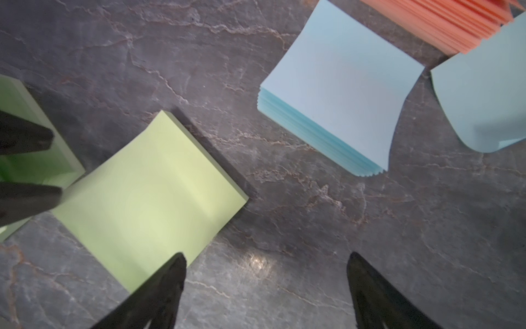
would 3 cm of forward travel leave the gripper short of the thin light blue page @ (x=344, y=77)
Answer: Yes
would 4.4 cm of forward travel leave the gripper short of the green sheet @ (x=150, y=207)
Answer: No
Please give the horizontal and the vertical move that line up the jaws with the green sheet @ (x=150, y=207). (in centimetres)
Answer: Left 7.3 cm and up 1.0 cm
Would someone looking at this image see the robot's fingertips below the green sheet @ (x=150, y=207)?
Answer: Yes
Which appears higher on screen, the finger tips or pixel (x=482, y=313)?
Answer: The finger tips
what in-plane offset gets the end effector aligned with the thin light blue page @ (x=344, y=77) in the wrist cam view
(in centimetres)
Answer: Right 5.0 cm and up 7.9 cm
